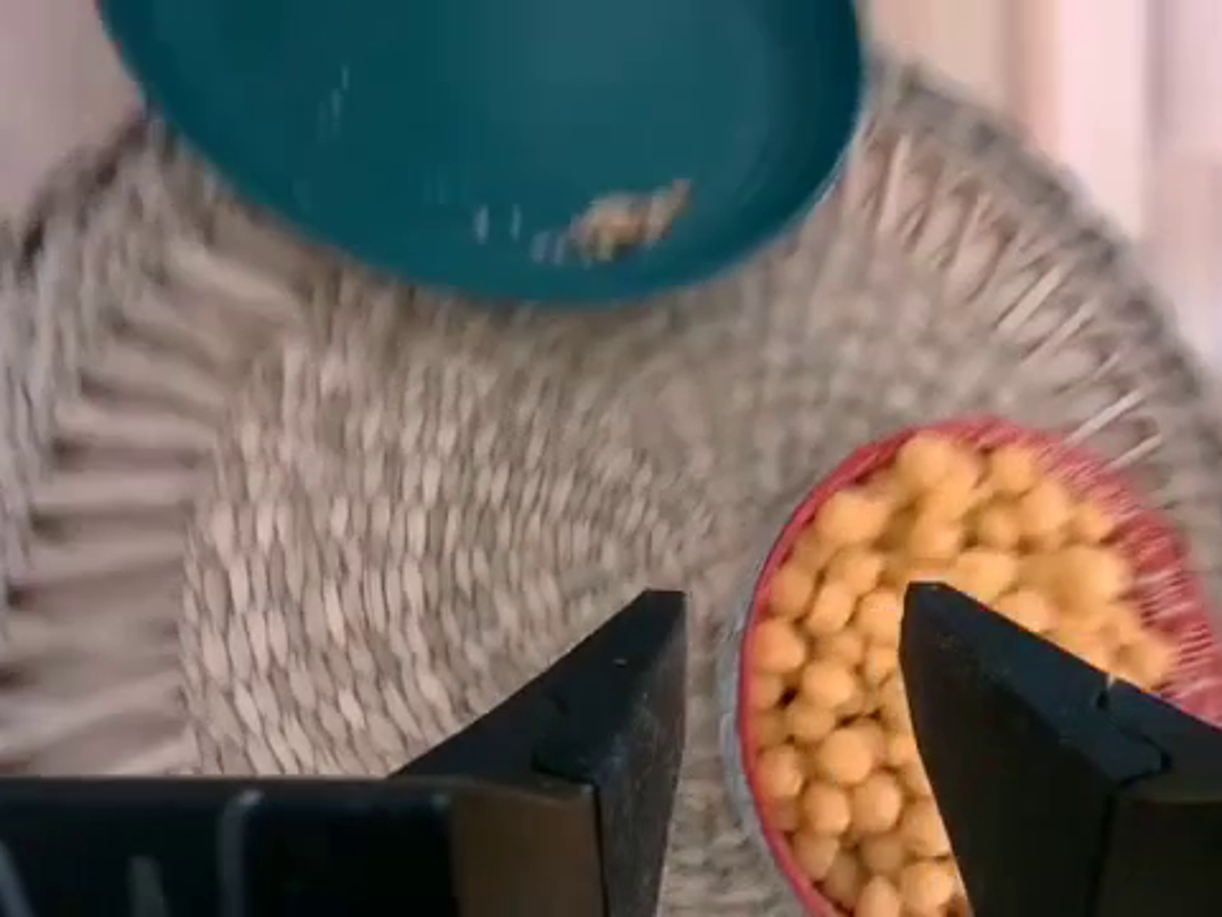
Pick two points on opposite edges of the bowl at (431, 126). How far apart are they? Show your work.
Physical size ≈ 16.9 cm
Edges: (199, 151), (843, 151)
Size in pixels = 843 - 199 = 644 px
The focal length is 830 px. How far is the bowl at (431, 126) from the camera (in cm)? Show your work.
Depth = focal length × physical size / size in pixels = 830 × 16.9 / 644 = 21.8 cm
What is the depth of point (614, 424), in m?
0.23
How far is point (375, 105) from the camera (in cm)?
22.5
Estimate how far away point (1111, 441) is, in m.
0.27
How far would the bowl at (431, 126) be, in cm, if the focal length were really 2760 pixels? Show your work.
Depth = focal length × physical size / size in pixels = 2760 × 16.9 / 644 = 72.4 cm
